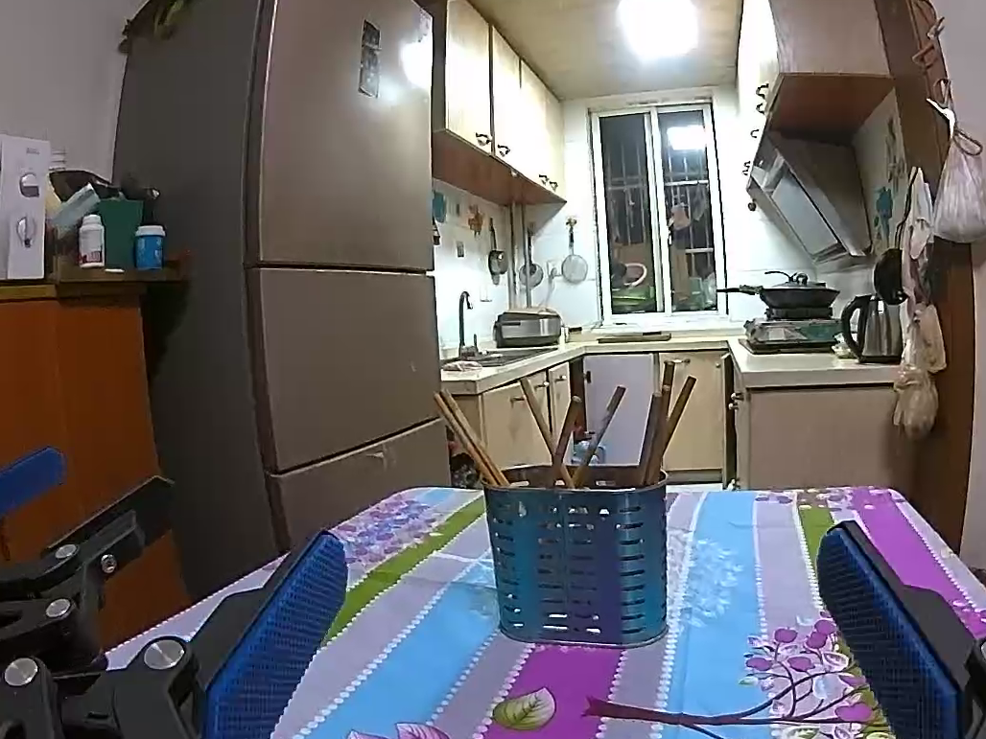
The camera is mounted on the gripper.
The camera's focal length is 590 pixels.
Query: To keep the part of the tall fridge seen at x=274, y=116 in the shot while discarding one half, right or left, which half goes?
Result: right
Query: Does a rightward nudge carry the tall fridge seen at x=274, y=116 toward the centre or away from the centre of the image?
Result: toward the centre
